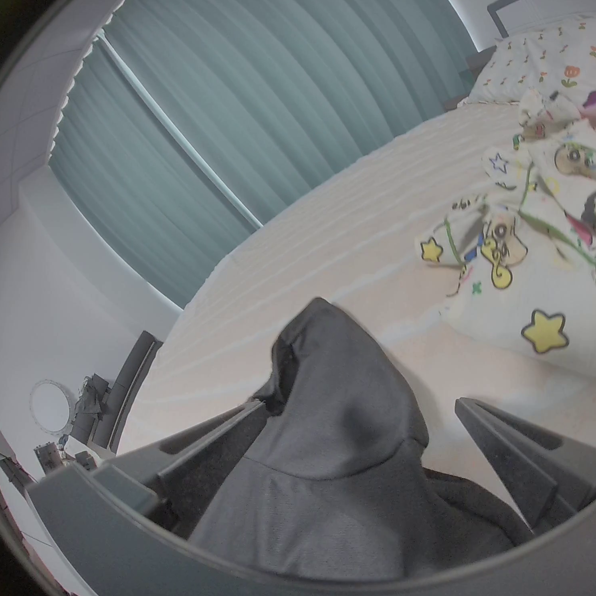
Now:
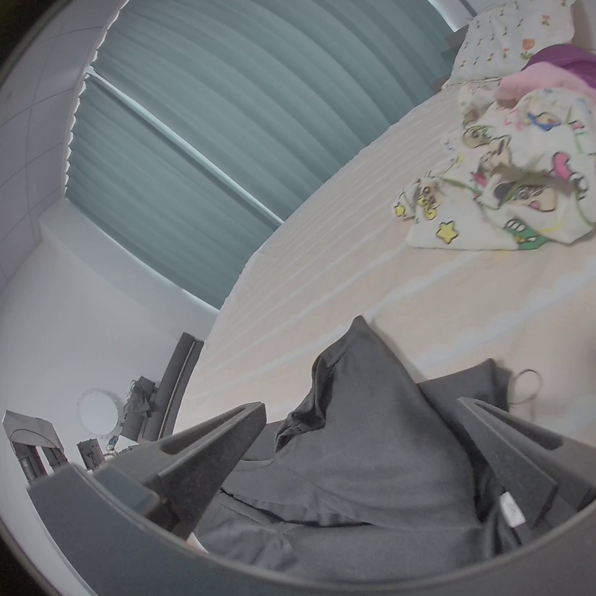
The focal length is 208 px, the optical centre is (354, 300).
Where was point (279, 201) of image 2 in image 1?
[263, 203]
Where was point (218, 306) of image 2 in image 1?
[182, 304]
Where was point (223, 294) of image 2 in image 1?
[190, 293]
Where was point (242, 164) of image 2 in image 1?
[228, 156]
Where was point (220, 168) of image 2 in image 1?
[205, 158]
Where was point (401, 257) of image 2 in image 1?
[430, 344]
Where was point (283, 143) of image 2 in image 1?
[277, 140]
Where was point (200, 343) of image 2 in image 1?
[159, 344]
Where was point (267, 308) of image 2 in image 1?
[217, 345]
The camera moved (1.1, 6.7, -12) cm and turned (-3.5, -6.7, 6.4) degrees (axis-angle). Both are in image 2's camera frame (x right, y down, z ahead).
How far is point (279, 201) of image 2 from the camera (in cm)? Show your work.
Match in image 1: (263, 203)
Lens distortion: too large to triangulate
Depth by eye ≈ 141.8 cm
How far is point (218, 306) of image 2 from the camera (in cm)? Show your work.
Match in image 1: (182, 304)
Lens distortion: too large to triangulate
Depth by eye ≈ 225.7 cm
